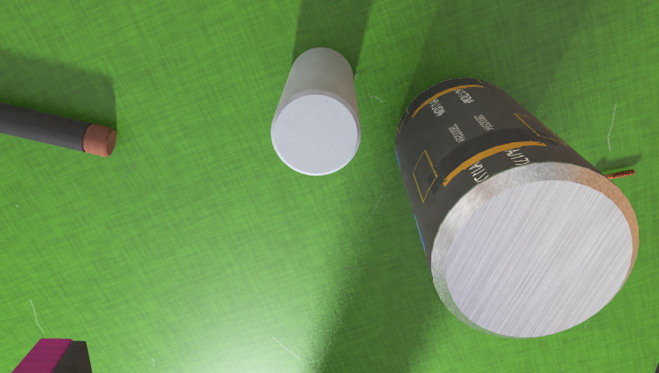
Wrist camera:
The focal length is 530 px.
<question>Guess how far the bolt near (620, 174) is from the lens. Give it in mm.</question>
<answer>283 millimeters</answer>
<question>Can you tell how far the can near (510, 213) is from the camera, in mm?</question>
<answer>161 millimeters</answer>
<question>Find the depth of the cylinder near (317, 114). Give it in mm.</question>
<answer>184 millimeters</answer>
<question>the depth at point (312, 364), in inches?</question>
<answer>13.5 inches</answer>
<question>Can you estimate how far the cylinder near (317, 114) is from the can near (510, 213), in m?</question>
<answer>0.072 meters</answer>
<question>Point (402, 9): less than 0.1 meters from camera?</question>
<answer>no</answer>
